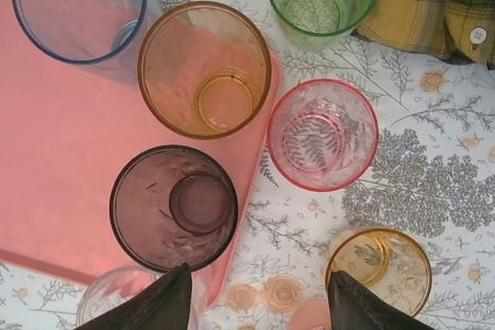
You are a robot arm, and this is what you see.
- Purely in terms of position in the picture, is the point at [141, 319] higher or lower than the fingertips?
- Lower.
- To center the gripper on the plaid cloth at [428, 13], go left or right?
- Right.
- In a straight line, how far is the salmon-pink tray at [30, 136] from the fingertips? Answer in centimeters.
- About 36 cm.
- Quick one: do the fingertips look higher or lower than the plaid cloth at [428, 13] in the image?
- Lower.
